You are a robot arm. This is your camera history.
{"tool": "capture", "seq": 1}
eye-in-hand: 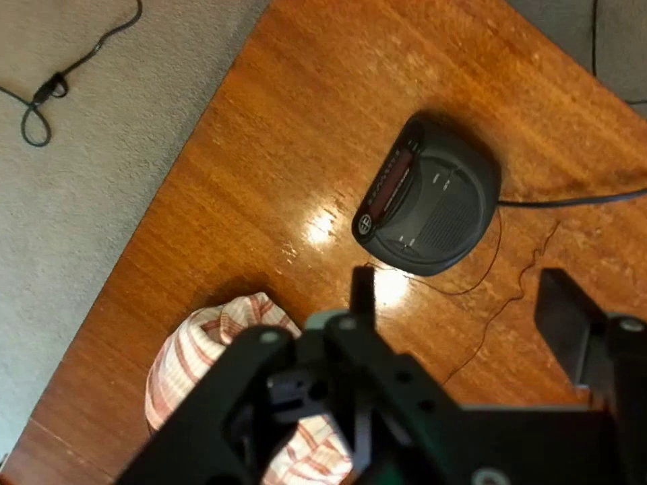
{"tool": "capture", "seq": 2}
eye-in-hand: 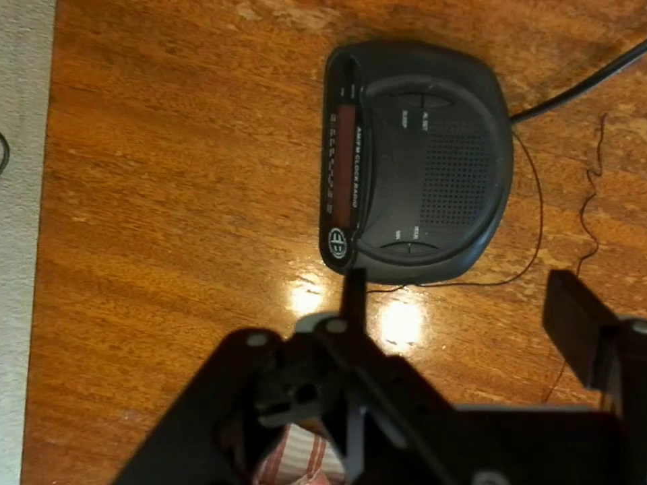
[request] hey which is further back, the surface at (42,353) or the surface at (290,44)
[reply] The surface at (42,353).
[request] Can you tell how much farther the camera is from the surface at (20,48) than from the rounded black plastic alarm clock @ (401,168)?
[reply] Roughly 33.3 in.
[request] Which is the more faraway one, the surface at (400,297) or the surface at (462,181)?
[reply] The surface at (400,297).
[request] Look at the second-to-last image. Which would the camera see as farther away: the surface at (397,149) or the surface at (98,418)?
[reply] The surface at (98,418).
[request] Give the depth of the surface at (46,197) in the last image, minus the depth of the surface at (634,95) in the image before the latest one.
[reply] -27.4 in.
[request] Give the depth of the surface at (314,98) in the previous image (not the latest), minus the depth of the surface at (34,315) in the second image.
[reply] 3.8 in.
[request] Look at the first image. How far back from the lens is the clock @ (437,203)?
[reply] Roughly 16.4 in.
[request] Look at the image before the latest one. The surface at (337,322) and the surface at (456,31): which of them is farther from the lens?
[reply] The surface at (456,31).
